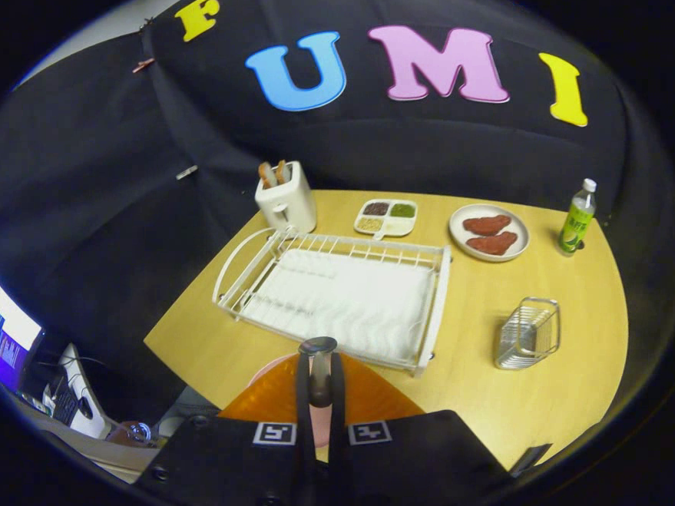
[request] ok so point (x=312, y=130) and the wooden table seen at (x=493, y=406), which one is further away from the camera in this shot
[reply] point (x=312, y=130)
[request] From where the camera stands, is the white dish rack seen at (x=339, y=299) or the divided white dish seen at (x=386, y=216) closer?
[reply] white dish rack
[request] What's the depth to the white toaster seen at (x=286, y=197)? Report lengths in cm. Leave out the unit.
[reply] 57.6
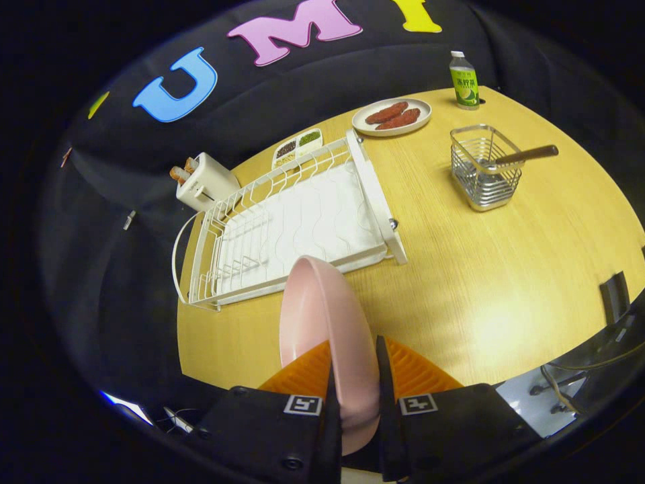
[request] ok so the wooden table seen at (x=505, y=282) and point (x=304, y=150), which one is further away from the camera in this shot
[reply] point (x=304, y=150)
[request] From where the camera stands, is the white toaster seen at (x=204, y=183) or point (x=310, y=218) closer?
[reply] point (x=310, y=218)
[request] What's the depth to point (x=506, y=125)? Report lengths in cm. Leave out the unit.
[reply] 29.6
